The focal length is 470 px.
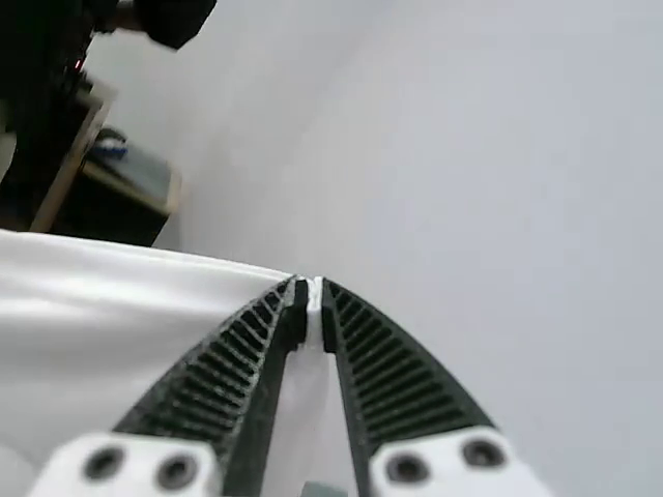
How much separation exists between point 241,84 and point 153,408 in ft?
5.21

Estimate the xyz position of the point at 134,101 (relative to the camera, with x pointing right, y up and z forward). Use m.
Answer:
(-0.681, 0.494, 1.678)

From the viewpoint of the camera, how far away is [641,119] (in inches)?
20.35

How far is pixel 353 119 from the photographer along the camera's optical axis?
40.70 inches

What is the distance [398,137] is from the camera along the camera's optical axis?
2.904ft

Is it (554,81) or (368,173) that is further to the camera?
(368,173)

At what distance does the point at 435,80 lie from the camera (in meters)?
0.86

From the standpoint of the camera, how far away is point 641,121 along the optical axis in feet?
1.69

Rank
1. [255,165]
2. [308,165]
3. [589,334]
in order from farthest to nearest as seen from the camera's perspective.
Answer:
[255,165]
[308,165]
[589,334]

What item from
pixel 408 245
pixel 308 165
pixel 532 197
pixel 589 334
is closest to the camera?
pixel 589 334

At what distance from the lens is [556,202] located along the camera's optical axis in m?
0.57

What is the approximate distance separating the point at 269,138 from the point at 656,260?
104.6 cm

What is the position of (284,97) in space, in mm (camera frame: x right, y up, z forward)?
(-117, 406, 1333)

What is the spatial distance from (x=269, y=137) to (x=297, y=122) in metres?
0.13

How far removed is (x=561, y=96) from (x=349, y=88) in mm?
563

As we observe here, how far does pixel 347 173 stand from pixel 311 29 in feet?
1.92

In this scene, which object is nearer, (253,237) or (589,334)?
(589,334)

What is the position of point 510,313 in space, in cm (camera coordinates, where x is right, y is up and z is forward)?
(22.2, -8.7, 56.7)

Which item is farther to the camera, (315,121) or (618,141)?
(315,121)

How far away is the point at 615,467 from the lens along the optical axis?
41.7 centimetres

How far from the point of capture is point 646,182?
486mm

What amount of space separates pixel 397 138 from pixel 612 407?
58.4 centimetres

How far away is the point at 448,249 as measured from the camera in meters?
0.69
